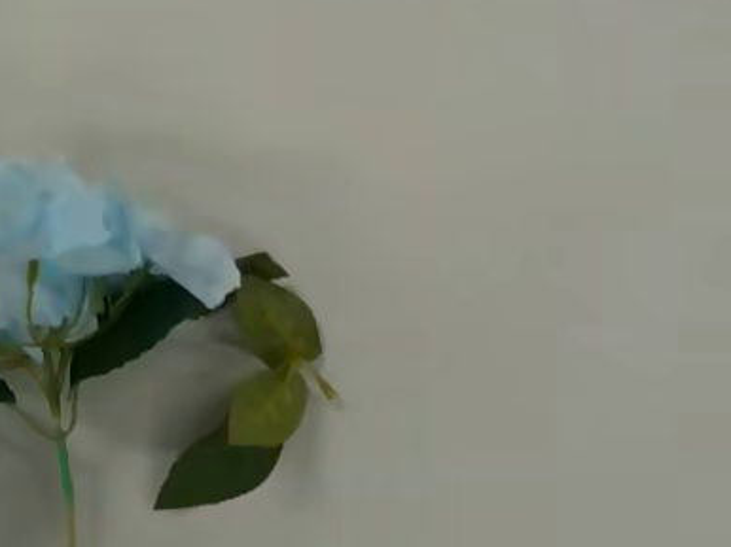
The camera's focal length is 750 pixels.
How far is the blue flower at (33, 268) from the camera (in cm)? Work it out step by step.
True size ≈ 6.7 cm
Opposite edges: (8, 162), (47, 328)
Apparent size = √((47 - 8)² + (328 - 162)²) = 171 px
Distance = focal length × true size / apparent size = 750 × 6.7 / 171 = 29.4 cm
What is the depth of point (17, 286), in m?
0.296
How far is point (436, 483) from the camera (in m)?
0.328
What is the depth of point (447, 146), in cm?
34.3
